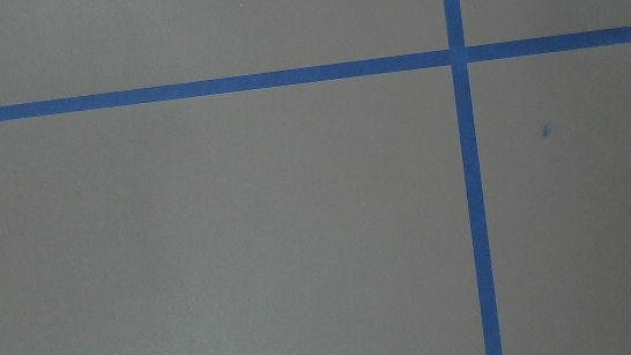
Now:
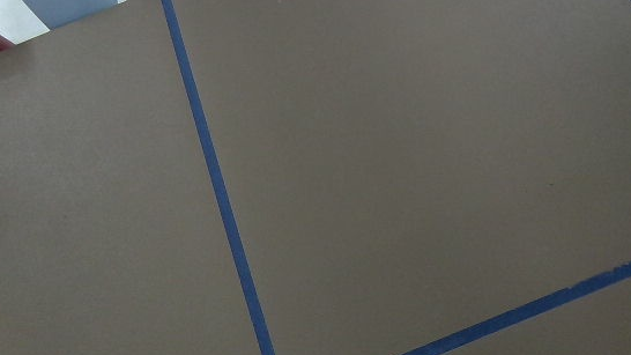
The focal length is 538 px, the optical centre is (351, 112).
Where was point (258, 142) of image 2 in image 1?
out of view
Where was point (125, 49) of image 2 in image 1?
out of view
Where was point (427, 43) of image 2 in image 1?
out of view
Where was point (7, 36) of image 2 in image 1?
out of view
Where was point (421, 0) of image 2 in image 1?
out of view
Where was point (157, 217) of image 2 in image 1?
out of view
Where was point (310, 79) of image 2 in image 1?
out of view
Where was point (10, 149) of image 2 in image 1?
out of view
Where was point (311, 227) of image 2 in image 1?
out of view
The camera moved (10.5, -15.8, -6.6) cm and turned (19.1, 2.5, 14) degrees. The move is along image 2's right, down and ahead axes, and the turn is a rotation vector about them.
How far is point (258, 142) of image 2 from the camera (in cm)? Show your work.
In image 1: out of view, so can't triangulate
Depth ≈ 47.7 cm
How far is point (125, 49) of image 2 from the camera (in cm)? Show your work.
In image 1: out of view, so can't triangulate
Depth ≈ 52.4 cm
